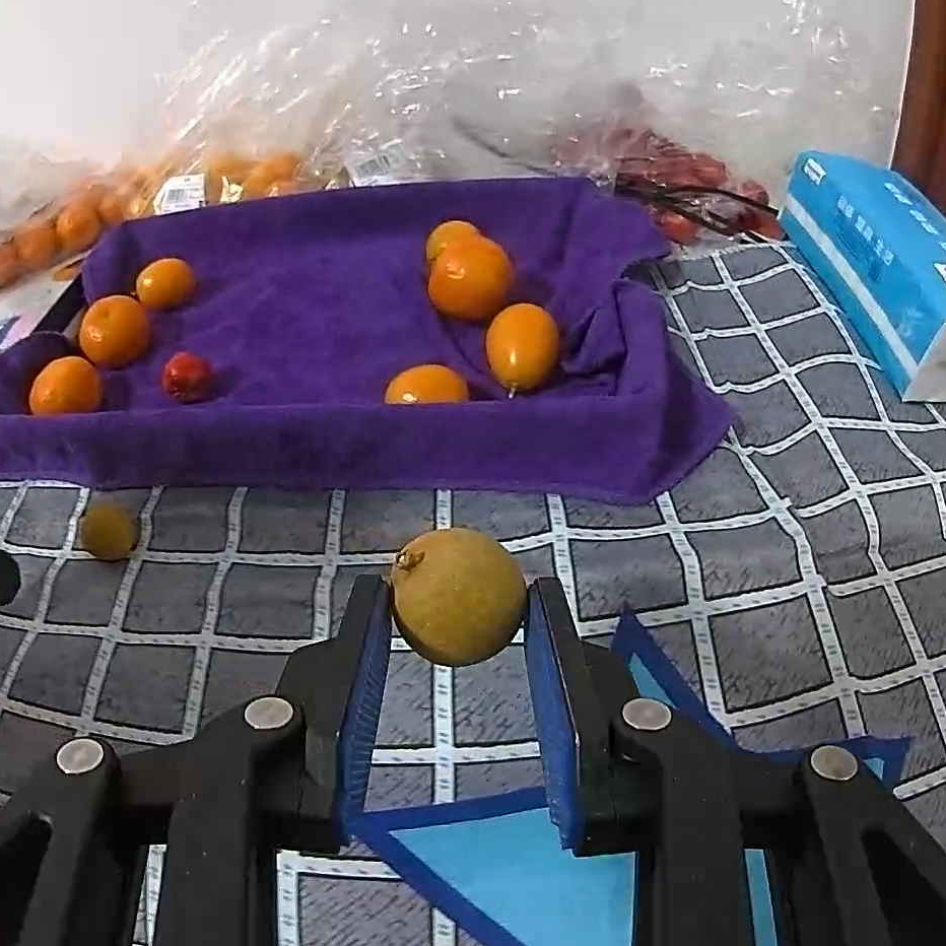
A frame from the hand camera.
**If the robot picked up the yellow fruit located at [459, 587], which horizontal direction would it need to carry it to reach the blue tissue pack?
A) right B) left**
A) right

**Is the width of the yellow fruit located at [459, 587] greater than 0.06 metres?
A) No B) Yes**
A) No

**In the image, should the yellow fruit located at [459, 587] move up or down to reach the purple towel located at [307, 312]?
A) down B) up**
B) up

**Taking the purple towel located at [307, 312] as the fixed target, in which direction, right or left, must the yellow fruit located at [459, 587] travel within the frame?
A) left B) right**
A) left

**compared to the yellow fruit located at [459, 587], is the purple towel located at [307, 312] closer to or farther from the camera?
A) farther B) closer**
A) farther

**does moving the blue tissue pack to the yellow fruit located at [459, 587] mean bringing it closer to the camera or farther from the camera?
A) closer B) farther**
A) closer

